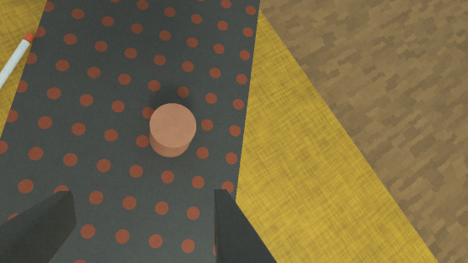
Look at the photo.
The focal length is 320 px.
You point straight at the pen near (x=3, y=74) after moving 7.1 inches to the left and 1.9 inches up.
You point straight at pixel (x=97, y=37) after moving 3.8 inches to the left and 3.5 inches up.
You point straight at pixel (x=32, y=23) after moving 6.5 inches to the left and 4.1 inches up.
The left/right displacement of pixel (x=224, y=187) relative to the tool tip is 1.9 inches to the right.
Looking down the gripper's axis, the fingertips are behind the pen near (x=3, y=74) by 8.1 inches.
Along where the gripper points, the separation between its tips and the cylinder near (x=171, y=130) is 6.8 inches.
